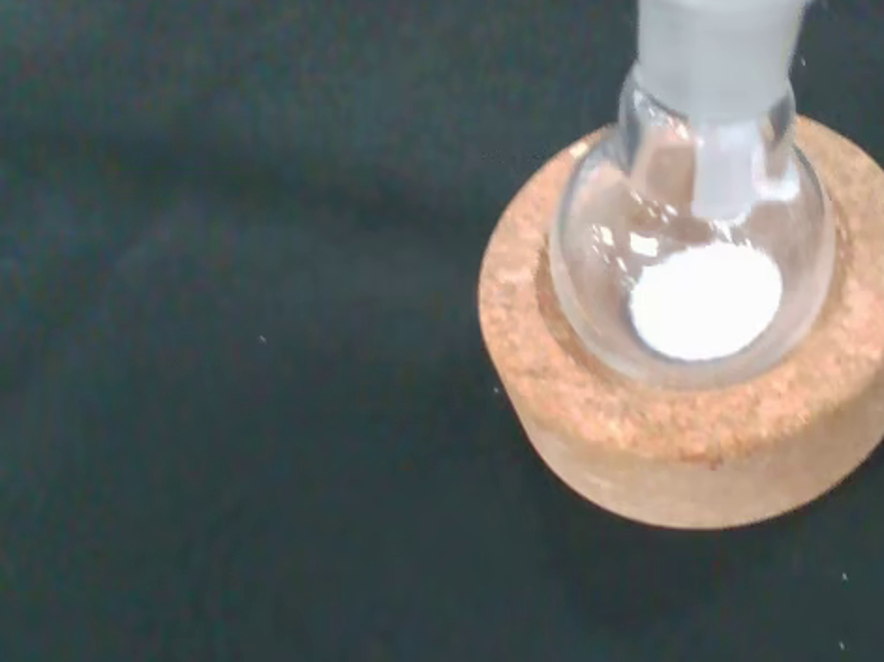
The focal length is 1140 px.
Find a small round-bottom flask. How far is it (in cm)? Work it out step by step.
Pixel: (689, 254)
Edges: (565, 190), (821, 190)
Size in the image = 821 - 565 = 256 px
Real size ≈ 4.3 cm
Distance = focal length · real size / size in the image = 1140 · 4.3 / 256 = 19.1 cm
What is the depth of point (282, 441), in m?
0.234
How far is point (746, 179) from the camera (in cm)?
18.1
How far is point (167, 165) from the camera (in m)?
0.278
